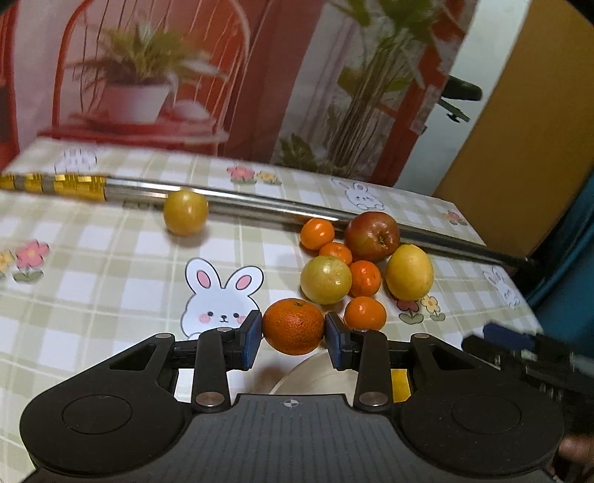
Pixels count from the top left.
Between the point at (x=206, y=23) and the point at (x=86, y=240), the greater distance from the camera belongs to the point at (x=206, y=23).
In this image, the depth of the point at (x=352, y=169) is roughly 71.3 cm.
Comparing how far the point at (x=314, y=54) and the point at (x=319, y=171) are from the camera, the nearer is the point at (x=314, y=54).
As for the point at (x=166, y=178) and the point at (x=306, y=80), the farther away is the point at (x=306, y=80).
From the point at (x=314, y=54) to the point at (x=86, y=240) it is 53.7 cm.
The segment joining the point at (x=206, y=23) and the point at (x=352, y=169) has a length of 51.5 cm.
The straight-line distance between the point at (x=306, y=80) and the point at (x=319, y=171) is 24.7 cm.
